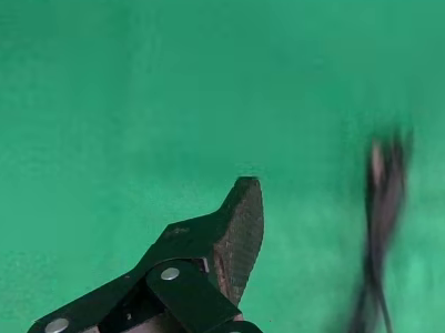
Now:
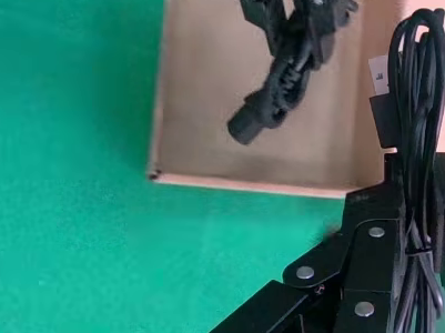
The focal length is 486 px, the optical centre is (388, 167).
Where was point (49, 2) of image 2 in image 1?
out of view
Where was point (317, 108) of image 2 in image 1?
out of view
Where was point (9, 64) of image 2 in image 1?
out of view
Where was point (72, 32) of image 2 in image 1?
out of view
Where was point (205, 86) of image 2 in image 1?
out of view
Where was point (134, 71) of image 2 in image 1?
out of view
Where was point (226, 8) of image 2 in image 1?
out of view
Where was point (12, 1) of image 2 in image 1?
out of view
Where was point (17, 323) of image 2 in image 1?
out of view
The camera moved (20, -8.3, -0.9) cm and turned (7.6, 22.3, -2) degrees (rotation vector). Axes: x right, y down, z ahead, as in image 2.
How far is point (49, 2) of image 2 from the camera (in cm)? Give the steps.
Match in image 1: out of view, so can't triangulate
Depth by eye: about 31.2 cm
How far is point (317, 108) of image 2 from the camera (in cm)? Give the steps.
Match in image 1: out of view, so can't triangulate
Depth by eye: about 41.5 cm
